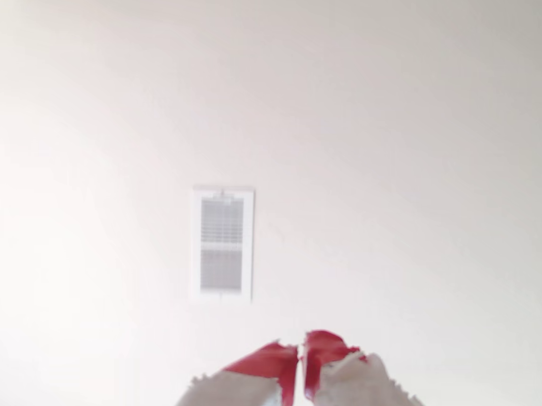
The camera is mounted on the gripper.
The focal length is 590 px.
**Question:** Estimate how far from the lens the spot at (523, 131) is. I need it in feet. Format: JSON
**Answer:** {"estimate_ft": 6.1}

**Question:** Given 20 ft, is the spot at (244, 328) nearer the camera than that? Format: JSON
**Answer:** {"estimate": true}

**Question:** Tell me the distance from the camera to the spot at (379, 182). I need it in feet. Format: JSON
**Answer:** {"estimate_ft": 6.2}

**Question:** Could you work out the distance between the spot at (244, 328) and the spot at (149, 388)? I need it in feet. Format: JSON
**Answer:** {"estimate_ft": 1.3}

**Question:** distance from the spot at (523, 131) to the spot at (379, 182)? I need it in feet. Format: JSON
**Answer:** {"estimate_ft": 1.9}

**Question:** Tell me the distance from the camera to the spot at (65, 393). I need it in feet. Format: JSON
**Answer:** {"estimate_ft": 6.3}

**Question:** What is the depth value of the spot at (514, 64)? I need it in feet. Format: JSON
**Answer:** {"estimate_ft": 6.0}

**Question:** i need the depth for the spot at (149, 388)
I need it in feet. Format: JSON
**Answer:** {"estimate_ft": 6.3}

